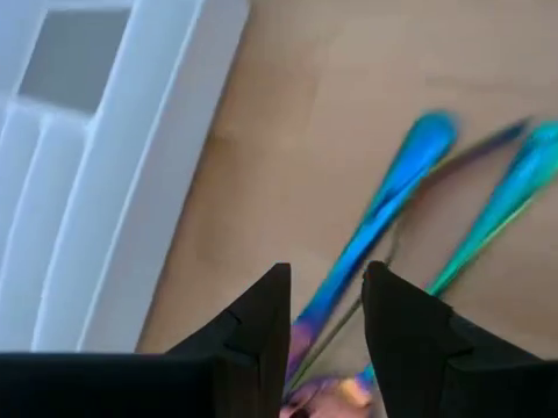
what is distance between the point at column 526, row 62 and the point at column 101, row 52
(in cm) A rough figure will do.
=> 32
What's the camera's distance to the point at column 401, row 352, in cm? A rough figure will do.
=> 8
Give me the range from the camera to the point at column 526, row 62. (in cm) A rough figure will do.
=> 16
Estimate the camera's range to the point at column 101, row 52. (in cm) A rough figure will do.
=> 33
